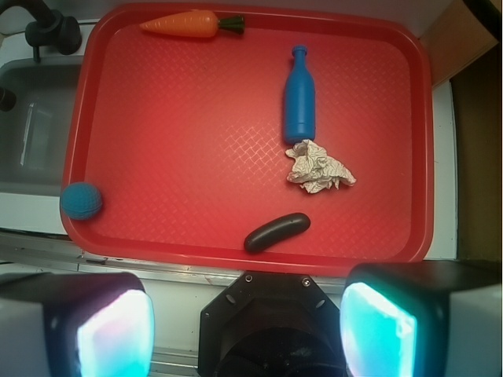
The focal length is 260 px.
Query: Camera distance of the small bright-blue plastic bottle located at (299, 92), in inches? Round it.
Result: 11
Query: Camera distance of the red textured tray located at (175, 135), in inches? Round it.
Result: 12
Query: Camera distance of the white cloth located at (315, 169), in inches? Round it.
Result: 11
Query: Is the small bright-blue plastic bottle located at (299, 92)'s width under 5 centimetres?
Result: Yes.
